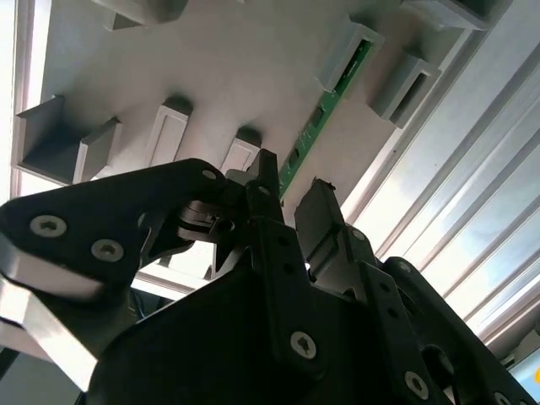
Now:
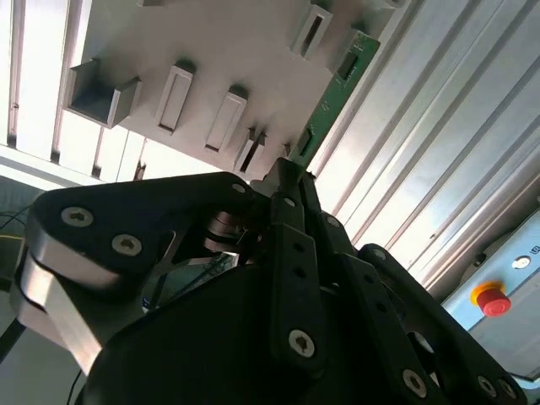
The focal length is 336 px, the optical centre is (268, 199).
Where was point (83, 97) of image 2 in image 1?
[43, 147]
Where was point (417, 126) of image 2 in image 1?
[477, 173]
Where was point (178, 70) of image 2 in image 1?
[168, 111]
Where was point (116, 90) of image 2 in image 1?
[83, 143]
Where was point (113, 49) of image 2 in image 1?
[82, 83]
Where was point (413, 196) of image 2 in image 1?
[464, 254]
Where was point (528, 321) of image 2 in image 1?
out of view
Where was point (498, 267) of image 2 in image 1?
out of view
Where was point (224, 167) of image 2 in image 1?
hidden
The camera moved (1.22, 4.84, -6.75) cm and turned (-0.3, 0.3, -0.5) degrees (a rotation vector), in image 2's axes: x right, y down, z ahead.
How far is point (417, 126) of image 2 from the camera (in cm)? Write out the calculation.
Match in image 1: (477, 173)
Lens distortion: small
Corrected for the turn = (477, 173) rotated by (0.3, -0.3, 0.5) degrees = (475, 173)
Shift in x = 475 - 417 = 58 px
Pixels from centre = 475 - 268 = 207 px
Depth = (focal length * move right - pixels from centre * move ahead) / shift = (336 * 1.22 - 207 * (-6.75)) / 58 = (409.92 - (-1397.25)) / 58 = 1807.17 / 58 = 31.2 cm
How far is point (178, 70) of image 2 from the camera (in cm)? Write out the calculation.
Match in image 1: (168, 111)
Lens distortion: small
Corrected for the turn = (168, 111) rotated by (0.3, -0.3, 0.5) degrees = (167, 108)
Shift in y = 108 - 70 = 38 px
Pixels from centre = 108 - 199 = -91 px
Depth = (focal length * move down - pixels from centre * move ahead) / shift = (336 * 4.84 - (-91) * (-6.75)) / 38 = (1626.24 - 614.25) / 38 = 1011.99 / 38 = 26.6 cm
